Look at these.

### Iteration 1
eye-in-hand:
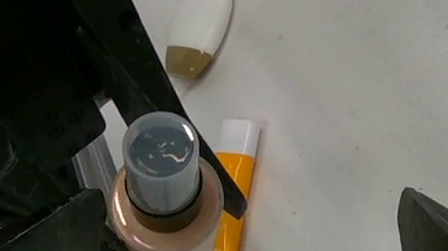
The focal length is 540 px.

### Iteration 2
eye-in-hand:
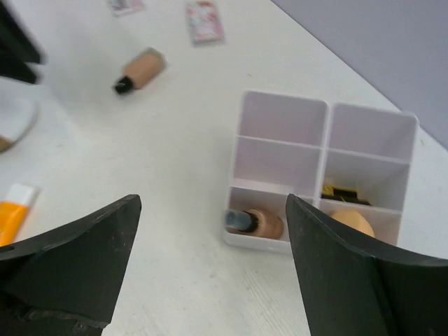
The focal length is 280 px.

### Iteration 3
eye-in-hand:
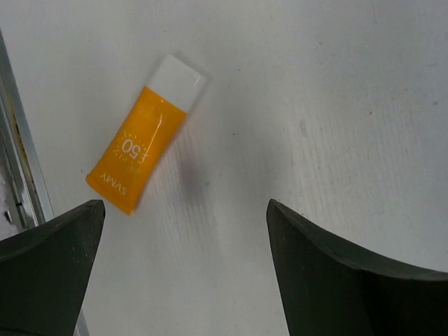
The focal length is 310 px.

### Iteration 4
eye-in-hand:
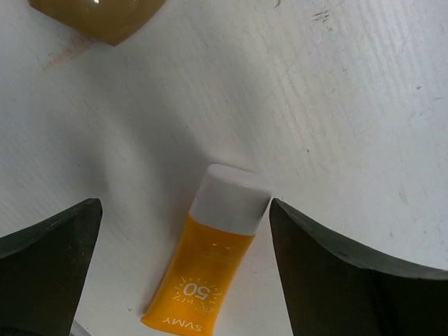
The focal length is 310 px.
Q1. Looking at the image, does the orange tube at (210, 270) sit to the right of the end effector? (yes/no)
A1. yes

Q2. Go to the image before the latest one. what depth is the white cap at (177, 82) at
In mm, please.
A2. It's 204 mm away.

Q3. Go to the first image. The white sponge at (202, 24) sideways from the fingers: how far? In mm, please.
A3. I'd say 57 mm to the left.

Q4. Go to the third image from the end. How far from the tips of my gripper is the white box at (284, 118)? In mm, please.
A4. 204 mm from the fingertips.

